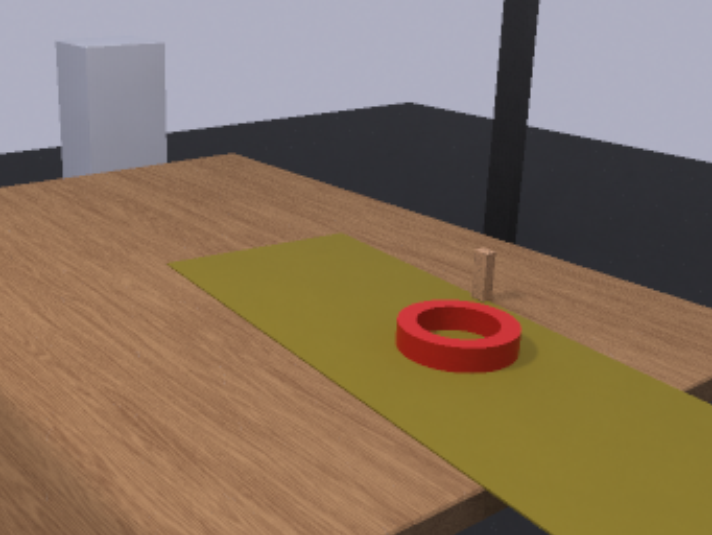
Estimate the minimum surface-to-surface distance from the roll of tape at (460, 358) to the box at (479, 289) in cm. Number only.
7
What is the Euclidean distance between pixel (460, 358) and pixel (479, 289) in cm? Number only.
18
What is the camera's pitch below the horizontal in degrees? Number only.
20
